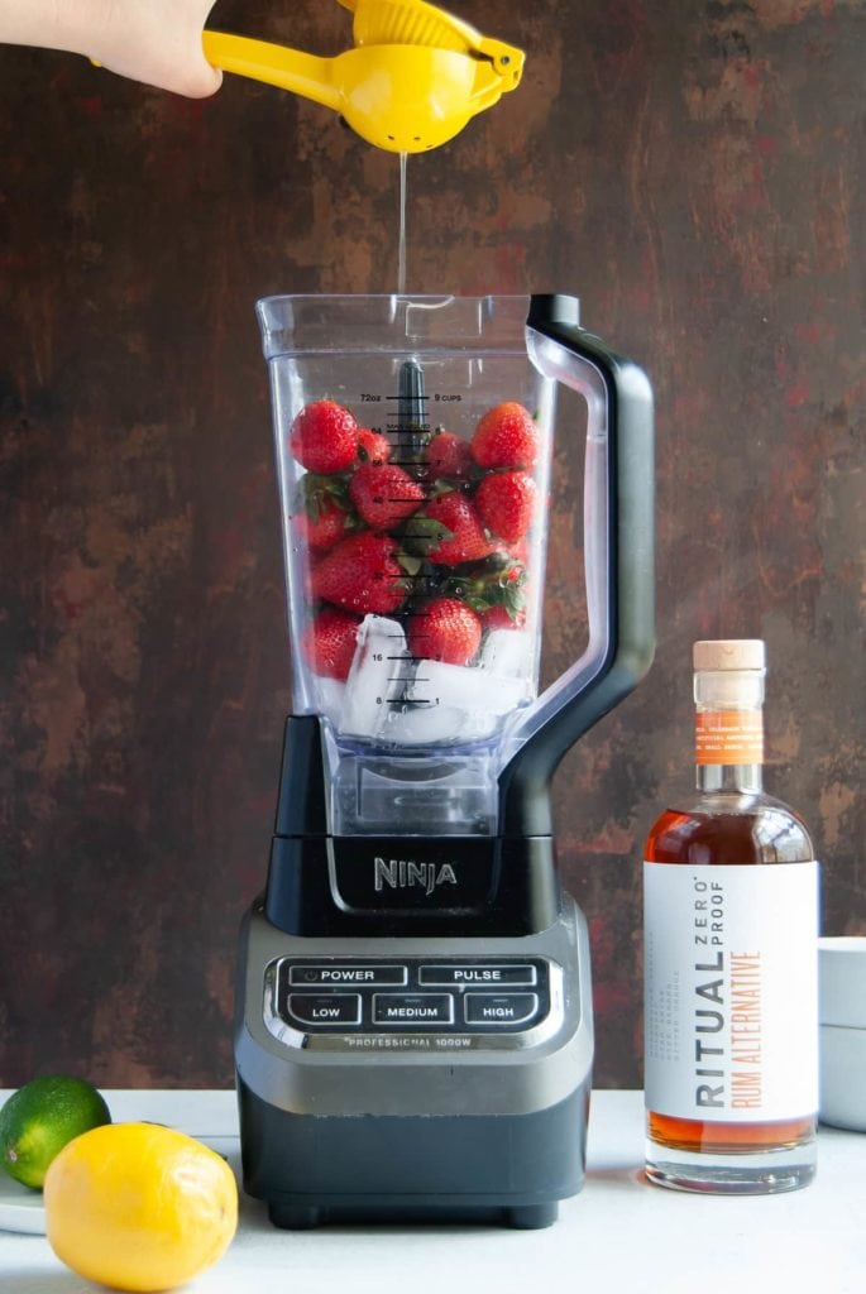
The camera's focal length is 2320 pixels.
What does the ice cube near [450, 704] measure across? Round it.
4 cm
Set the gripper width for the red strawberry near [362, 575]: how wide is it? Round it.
4 cm
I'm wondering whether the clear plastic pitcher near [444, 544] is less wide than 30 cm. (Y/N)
Y
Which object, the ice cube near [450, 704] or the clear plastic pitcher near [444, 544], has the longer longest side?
the clear plastic pitcher
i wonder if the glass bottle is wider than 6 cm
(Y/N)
Y
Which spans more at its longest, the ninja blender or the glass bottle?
the ninja blender
